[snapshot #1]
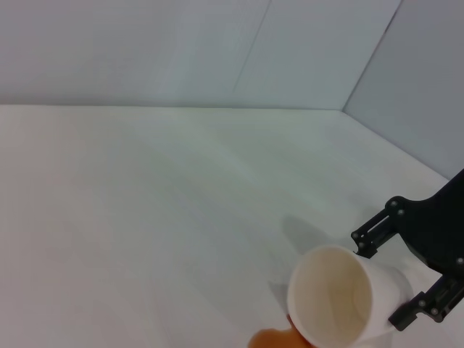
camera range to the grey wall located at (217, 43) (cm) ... 58.3
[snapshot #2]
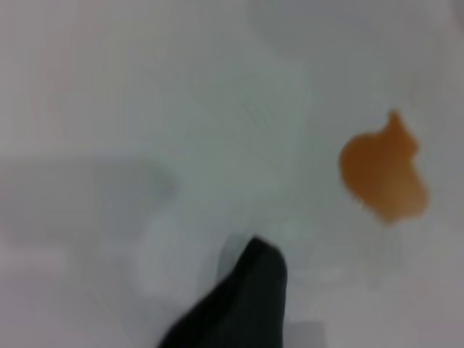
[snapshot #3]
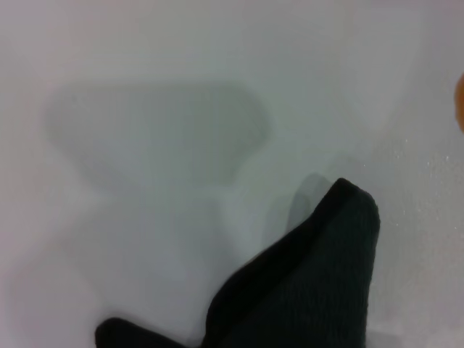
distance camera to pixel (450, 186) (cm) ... 23.0
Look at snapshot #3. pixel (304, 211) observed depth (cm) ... 22.3
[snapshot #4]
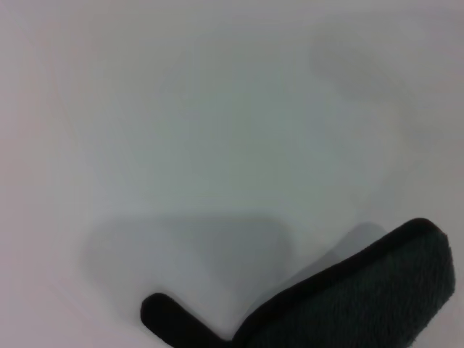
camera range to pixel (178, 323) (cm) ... 21.0
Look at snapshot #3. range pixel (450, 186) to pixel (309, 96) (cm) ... 8.6
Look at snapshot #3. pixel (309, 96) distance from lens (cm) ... 22.9
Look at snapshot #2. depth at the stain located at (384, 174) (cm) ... 29.6
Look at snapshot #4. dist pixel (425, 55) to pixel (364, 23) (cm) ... 4.2
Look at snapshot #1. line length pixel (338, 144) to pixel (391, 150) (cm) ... 17.0
